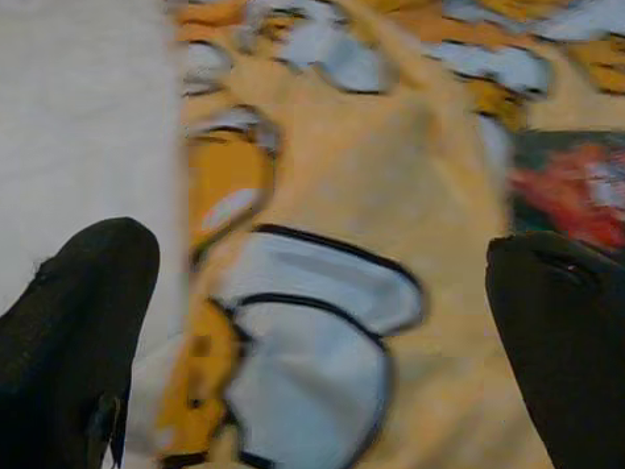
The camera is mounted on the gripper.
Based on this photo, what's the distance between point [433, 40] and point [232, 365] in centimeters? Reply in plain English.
Just about 41.2 centimetres.
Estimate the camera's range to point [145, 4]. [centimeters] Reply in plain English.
Roughly 75.9 centimetres from the viewpoint.
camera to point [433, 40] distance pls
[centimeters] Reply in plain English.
55.0 centimetres.
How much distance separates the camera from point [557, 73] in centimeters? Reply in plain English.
Maybe 48.3 centimetres.
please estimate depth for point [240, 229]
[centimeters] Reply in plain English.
About 34.4 centimetres.
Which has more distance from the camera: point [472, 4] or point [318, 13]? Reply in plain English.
Point [472, 4] is more distant.
